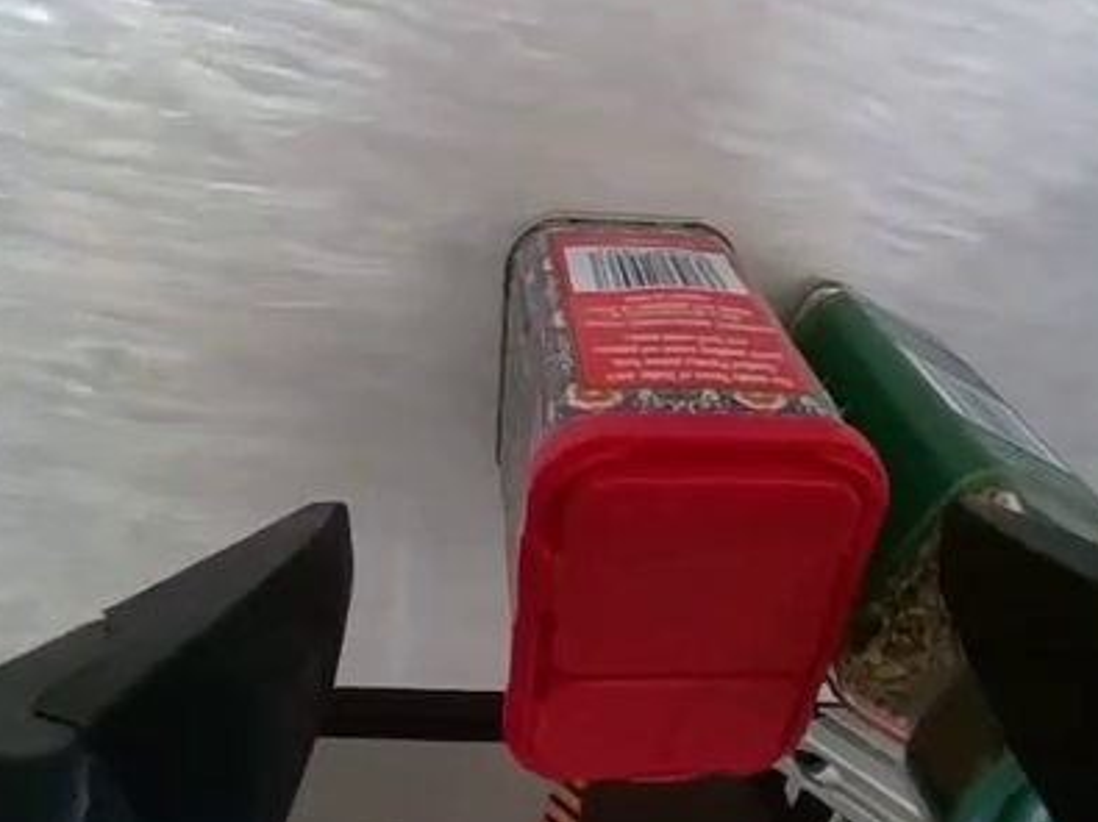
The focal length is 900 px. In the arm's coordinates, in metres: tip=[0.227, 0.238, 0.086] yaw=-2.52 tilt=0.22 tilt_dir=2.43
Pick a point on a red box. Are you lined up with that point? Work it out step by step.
Red box: pixel (676, 523)
Going straight down, the gripper lands at: (657, 538)
Error right in the image ≈ 0.002 m
Error up in the image ≈ 0.006 m
Image right, in the arm's axes = (cos(yaw), sin(yaw)) = (cos(-2.52), sin(-2.52)) = (-0.813, -0.582)
Image up, in the arm's axes = (-sin(yaw), cos(yaw)) = (0.582, -0.813)
Move = error right · image right + error up · image up = 0.002 · (-0.813, -0.582) + 0.006 · (0.582, -0.813) = (0.002, -0.006) m
Goal = tip + move = (0.227, 0.238) + (0.002, -0.006) = (0.229, 0.232) m
Length of the move = √(0.002² + (-0.006)²) = 0.006 m
Lined up (within 0.02 m)? 0.006 < 0.02, so yes
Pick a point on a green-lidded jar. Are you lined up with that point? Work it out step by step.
Green-lidded jar: pixel (935, 509)
Going straight down, the gripper lands at: (657, 538)
Error right in the image ≈ 0.037 m
Error up in the image ≈ -0.002 m
Image right, in the arm's axes = (cos(yaw), sin(yaw)) = (cos(-2.52), sin(-2.52)) = (-0.813, -0.582)
Image up, in the arm's axes = (-sin(yaw), cos(yaw)) = (0.582, -0.813)
Move = error right · image right + error up · image up = 0.037 · (-0.813, -0.582) + (-0.002) · (0.582, -0.813) = (-0.031, -0.020) m
Goal = tip + move = (0.227, 0.238) + (-0.031, -0.020) = (0.196, 0.218) m
Length of the move = √((-0.031)² + (-0.020)²) = 0.037 m
Lined up (within 0.02 m)? 0.037 ≥ 0.02, so no
